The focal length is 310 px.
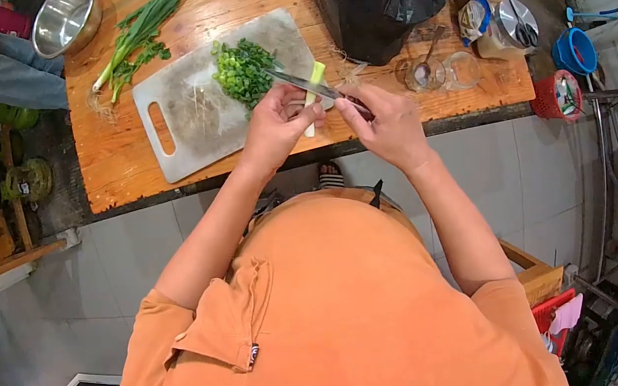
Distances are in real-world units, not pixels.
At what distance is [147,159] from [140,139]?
0.167 feet

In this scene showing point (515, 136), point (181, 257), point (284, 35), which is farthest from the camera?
point (515, 136)

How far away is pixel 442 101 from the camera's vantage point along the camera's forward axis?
1.996ft

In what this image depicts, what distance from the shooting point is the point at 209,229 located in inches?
13.96

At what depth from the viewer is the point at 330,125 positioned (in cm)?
61.3

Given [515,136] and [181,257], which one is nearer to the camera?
[181,257]

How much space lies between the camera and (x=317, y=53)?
58.8 centimetres

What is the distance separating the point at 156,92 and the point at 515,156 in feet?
5.30

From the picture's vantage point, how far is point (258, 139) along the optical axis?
0.37 m

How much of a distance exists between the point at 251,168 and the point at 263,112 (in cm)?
7.4

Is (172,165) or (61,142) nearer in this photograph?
(172,165)

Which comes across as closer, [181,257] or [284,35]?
[181,257]

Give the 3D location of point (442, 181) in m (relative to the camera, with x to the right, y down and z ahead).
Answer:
(0.178, -0.016, 0.380)

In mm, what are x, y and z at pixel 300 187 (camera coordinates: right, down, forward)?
(-34, -24, 1269)

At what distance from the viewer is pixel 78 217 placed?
1461 millimetres

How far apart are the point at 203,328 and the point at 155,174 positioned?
0.50m

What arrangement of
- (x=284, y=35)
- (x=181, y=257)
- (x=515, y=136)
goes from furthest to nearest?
1. (x=515, y=136)
2. (x=284, y=35)
3. (x=181, y=257)

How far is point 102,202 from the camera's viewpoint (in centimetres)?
63.7

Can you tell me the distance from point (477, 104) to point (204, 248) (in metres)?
0.64

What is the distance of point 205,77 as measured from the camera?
0.59 metres

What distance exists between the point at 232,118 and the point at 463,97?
0.51 meters

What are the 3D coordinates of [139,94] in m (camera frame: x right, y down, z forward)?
(-0.379, -0.229, 0.590)

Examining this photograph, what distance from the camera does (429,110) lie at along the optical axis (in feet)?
2.01
